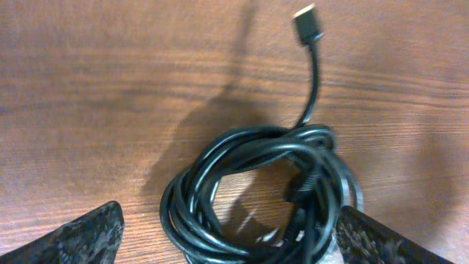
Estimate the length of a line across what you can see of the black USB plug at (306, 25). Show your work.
Real size ≈ 1.3 cm
Opposite edges: (297, 28), (318, 22)
Apparent size = √((318 − 297)² + (28 − 22)²) = 22 px
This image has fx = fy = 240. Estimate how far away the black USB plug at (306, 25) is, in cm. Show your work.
Distance = focal length × real size / apparent size = 240 × 1.3 / 22 = 14.2 cm
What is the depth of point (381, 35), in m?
0.231
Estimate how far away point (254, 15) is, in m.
0.189
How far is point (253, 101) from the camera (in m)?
0.180
